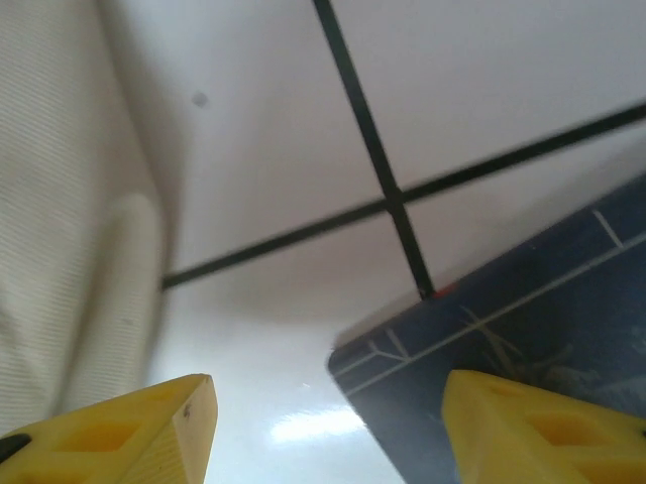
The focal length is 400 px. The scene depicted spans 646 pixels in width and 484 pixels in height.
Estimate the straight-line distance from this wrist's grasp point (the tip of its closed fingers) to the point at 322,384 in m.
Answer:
0.02

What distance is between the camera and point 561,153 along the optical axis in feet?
0.28

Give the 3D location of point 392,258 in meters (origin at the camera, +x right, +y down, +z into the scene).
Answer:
(0.017, 0.003, 0.098)

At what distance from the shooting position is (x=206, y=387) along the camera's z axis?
0.09 m

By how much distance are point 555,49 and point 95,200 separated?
0.11 m

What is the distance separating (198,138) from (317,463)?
0.321 ft

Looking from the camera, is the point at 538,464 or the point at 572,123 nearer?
the point at 538,464

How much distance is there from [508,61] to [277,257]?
7.0 cm

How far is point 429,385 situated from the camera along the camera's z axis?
98 mm

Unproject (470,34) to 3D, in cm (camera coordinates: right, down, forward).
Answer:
(3.2, -4.5, 8.4)

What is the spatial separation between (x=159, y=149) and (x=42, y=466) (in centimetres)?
7.8

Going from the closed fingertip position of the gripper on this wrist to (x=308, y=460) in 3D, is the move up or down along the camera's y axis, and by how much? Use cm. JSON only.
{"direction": "down", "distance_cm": 2.9}

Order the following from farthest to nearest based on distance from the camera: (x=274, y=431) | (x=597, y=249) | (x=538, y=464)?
(x=274, y=431) → (x=597, y=249) → (x=538, y=464)

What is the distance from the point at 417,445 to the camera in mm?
104

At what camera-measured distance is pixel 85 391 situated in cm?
10.7

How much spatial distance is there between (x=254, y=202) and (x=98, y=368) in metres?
0.06

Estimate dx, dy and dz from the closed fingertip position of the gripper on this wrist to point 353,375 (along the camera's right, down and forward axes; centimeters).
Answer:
(0.6, -0.1, 1.0)

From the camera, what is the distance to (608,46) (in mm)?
78

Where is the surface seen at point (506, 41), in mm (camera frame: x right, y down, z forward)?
(38, -43, 83)

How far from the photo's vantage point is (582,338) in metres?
0.09

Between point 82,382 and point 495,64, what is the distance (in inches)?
5.06

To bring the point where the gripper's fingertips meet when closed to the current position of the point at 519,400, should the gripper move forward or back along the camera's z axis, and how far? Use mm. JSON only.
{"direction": "back", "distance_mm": 20}

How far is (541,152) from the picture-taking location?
85 millimetres

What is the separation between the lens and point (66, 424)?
0.223 feet

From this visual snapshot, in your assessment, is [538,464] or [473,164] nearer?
[538,464]

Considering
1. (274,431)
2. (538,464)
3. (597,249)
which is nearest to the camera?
(538,464)

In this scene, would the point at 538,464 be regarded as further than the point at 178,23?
No
